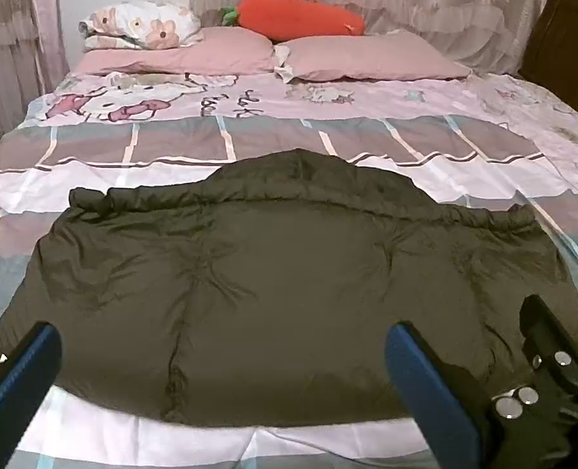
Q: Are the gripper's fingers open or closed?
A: The fingers are spread wide apart, so it is open.
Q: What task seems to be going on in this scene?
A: It looks like a dark padded garment laid out flat is being handled, probably to fold it.
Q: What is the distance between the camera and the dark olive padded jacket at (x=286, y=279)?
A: Around 32.6 centimeters
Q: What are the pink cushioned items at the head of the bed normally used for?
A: They are pillows, normally used to rest the head on while sleeping.
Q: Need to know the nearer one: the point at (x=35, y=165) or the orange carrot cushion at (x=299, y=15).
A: The point at (x=35, y=165)
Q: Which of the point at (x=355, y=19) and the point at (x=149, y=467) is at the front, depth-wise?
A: The point at (x=149, y=467)
